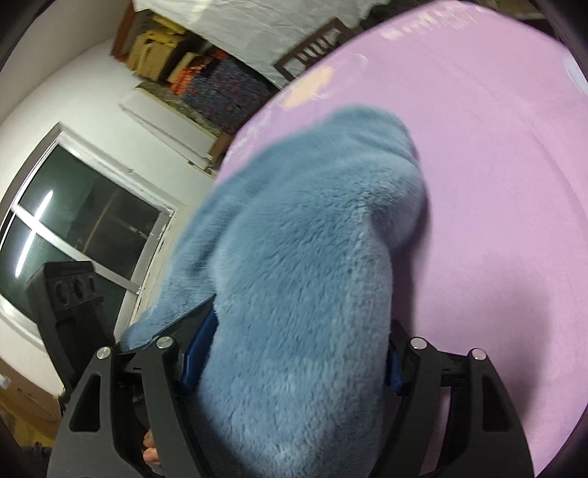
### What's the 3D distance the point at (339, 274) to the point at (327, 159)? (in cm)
~6.6 cm

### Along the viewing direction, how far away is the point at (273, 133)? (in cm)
~47.5 cm

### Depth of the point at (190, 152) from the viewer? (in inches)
~53.1 in

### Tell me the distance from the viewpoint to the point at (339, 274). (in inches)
~3.2 in

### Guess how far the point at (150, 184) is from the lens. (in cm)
~117.8 cm

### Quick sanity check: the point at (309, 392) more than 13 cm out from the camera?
no

